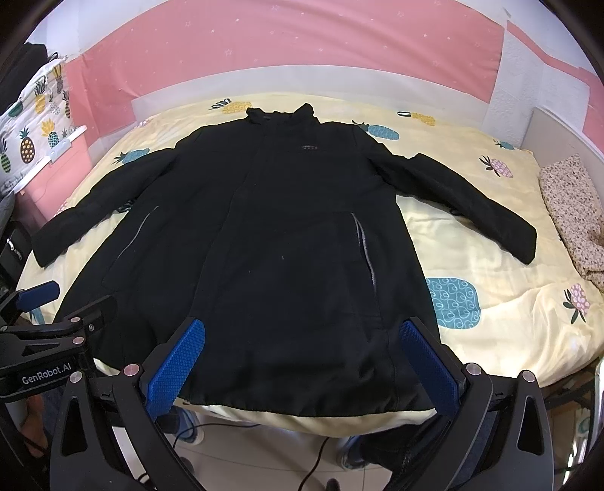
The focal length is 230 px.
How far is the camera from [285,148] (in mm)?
454

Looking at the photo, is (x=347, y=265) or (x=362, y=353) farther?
(x=347, y=265)

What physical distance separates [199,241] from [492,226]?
0.50m

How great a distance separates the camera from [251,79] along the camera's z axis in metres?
0.71

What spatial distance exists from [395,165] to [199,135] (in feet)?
1.54

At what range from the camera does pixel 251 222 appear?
312 millimetres

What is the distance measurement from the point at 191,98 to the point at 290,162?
2.505ft

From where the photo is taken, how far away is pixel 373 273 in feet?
0.88

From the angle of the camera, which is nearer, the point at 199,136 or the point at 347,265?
the point at 347,265

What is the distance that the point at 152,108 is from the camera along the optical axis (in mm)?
770

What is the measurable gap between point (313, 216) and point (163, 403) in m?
0.29

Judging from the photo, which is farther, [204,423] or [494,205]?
[204,423]

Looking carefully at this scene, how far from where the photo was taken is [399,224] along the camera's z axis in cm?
33.4

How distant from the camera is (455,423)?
4.3 centimetres

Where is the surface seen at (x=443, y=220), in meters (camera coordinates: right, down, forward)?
(0.268, -0.066, 0.377)

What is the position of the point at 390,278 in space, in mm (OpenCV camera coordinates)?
(109, 27, 267)

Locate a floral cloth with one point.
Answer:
[569, 211]

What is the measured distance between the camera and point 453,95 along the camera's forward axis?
0.64 m
